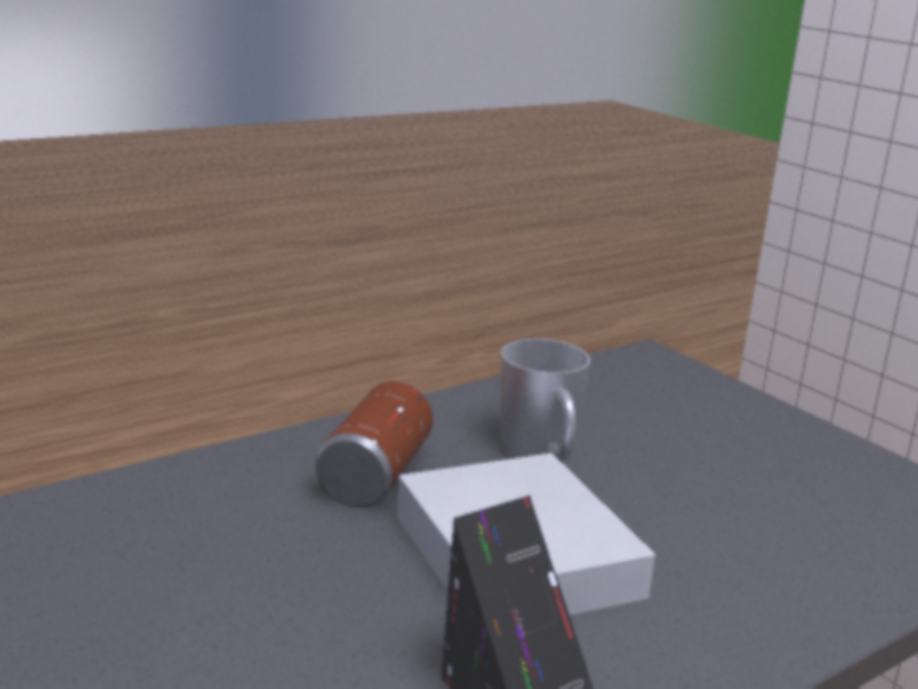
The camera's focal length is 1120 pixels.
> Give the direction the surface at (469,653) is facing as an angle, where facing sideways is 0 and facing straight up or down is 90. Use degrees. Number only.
0
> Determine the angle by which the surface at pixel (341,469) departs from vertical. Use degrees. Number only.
0
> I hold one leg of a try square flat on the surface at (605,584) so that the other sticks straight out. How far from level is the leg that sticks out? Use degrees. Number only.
0
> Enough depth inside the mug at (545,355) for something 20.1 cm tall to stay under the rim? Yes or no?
No.
